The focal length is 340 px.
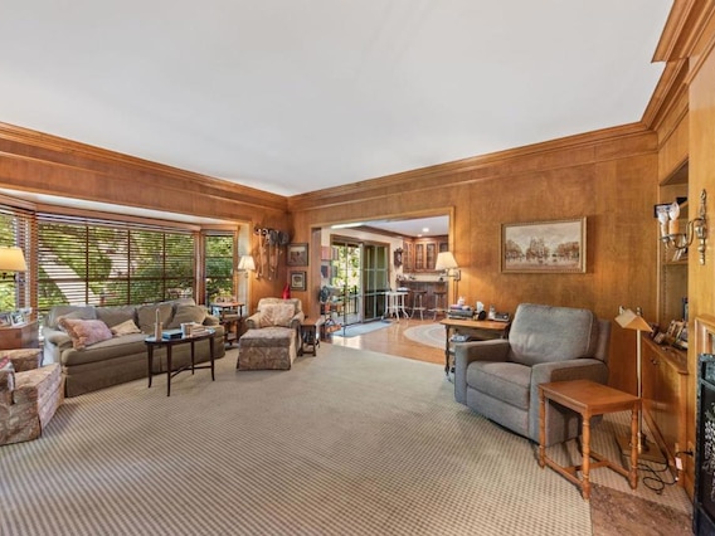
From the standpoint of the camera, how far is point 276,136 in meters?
3.60

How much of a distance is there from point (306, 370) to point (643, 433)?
3420 millimetres

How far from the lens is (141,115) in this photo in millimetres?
3044

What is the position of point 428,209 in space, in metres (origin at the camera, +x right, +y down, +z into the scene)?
(1.01, -0.85, 4.91)

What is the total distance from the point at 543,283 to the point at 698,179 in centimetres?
210

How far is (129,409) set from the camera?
3.13m

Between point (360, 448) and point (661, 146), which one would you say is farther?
point (661, 146)

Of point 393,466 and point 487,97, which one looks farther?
point 487,97

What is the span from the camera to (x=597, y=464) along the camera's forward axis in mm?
2192

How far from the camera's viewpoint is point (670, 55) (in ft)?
7.28

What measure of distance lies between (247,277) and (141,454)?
3812 mm

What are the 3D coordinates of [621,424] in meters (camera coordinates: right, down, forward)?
(2.32, 1.39, 3.09)

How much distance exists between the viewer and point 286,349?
4.44 m

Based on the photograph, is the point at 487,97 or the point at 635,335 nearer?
the point at 487,97

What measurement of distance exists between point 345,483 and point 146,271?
16.7ft

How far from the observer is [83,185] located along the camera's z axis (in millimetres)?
3891

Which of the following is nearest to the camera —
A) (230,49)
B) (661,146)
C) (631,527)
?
(631,527)

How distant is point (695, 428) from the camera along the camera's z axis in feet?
6.59

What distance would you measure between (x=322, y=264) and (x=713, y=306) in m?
5.81

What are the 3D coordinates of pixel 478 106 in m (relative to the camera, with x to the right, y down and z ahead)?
(1.07, -1.43, 3.03)

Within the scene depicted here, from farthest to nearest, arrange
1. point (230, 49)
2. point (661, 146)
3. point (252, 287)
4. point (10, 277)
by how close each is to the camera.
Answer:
point (252, 287), point (10, 277), point (661, 146), point (230, 49)

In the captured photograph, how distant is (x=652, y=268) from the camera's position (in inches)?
136

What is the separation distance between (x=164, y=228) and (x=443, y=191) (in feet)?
15.3
